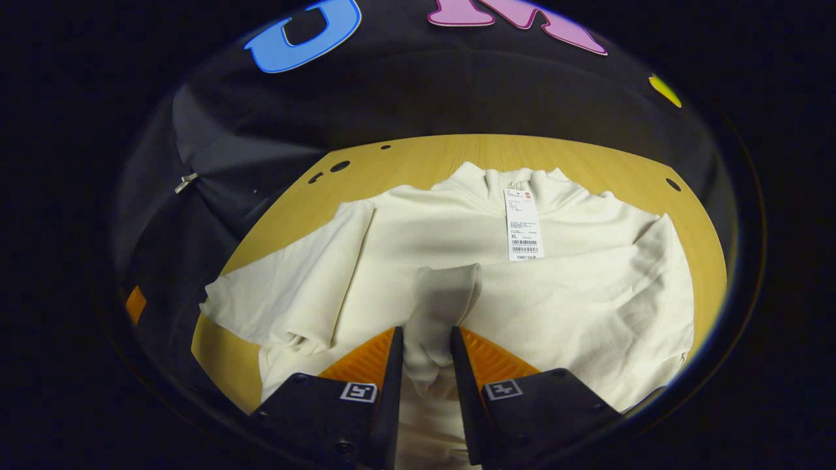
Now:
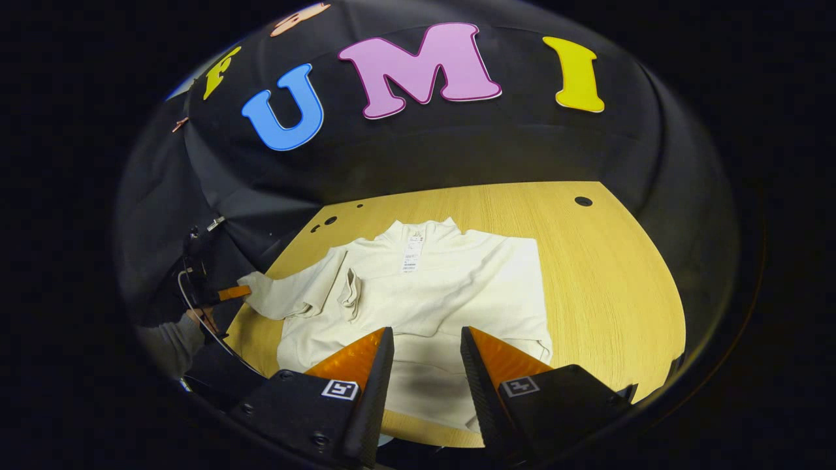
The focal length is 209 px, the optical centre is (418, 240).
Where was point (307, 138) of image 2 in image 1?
[328, 47]
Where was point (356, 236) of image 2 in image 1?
[389, 185]
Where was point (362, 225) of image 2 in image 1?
[395, 171]
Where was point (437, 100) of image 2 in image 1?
[536, 31]
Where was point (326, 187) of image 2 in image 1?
[340, 122]
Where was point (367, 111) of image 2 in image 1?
[434, 16]
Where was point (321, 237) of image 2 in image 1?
[325, 189]
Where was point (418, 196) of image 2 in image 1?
[480, 140]
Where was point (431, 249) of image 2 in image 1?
[555, 215]
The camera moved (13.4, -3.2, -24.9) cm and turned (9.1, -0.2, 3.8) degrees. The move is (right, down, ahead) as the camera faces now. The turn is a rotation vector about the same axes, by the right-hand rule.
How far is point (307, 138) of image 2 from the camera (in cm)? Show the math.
In image 1: (328, 47)
Lens distortion: too large to triangulate
Depth ≈ 50.8 cm
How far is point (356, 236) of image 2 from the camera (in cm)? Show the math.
In image 1: (389, 185)
Lens distortion: too large to triangulate
Depth ≈ 60.8 cm
